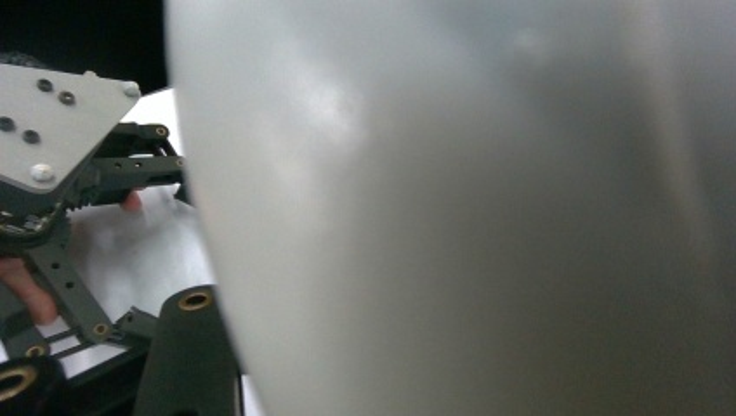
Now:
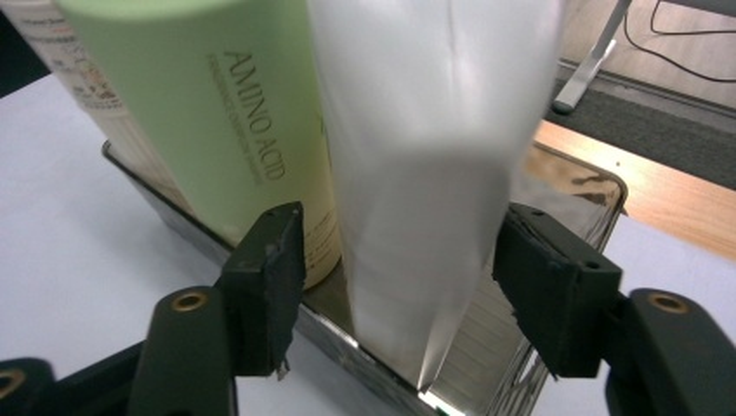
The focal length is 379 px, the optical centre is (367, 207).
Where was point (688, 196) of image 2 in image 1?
out of view
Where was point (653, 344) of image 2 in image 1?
on the gripper
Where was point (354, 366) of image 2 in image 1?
out of view
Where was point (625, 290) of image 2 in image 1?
out of view
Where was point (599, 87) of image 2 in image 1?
out of view
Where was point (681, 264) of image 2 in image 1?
out of view
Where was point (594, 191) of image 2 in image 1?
out of view
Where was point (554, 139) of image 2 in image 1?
out of view
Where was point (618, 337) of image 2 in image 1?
on the gripper
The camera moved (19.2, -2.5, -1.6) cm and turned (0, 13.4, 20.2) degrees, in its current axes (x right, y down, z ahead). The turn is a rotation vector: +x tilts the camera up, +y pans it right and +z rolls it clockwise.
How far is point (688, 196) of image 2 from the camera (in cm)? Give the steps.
Match in image 1: out of view, so can't triangulate
Estimated depth ≈ 30.3 cm
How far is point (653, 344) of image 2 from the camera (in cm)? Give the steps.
Match in image 1: it moves with the camera, so can't triangulate
Estimated depth ≈ 5.7 cm
